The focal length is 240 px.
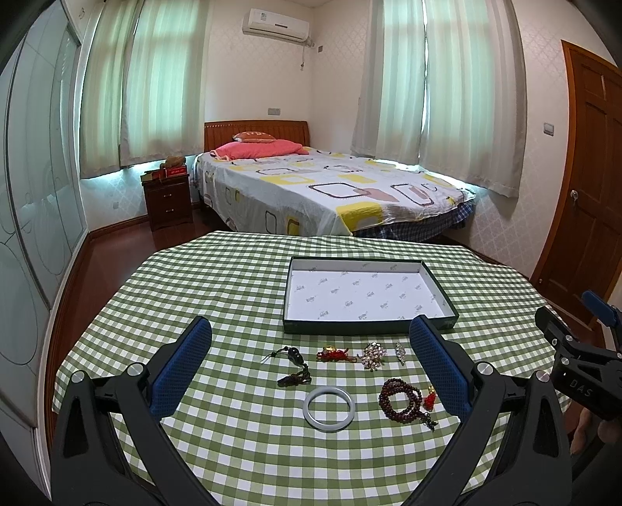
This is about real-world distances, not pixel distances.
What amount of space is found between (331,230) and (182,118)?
2.142m

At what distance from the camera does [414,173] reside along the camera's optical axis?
1735 mm

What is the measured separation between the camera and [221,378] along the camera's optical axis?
300 millimetres

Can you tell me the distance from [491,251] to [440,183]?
27.77 inches

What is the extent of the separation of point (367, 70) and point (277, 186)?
179.6 centimetres

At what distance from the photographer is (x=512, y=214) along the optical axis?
4.305 ft

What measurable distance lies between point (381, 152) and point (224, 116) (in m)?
1.726

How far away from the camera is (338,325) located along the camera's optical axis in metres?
0.380

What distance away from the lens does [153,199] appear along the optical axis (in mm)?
1786

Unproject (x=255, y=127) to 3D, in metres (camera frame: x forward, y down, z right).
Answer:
(2.454, -1.422, -0.641)

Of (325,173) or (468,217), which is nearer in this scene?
(325,173)

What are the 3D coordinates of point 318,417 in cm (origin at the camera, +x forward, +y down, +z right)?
(25.9, 21.6, 0.8)

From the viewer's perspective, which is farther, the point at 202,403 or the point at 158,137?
the point at 158,137

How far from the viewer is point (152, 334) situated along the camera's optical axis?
0.352 m

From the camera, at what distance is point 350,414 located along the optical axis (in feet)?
0.854

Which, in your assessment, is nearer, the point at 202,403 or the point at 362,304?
the point at 202,403

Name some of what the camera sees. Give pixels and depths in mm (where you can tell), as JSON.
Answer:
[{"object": "red-and-gold knot", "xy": [334, 354], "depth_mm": 347}, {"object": "green-and-white checked cloth", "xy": [233, 296], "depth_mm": 471}, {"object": "crystal brooch", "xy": [372, 354], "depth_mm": 343}, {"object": "pale bangle", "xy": [329, 409]}, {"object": "bed", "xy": [331, 187], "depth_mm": 1042}, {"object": "dark cord charm", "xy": [295, 356]}]

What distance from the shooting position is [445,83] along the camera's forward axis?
1.336 metres
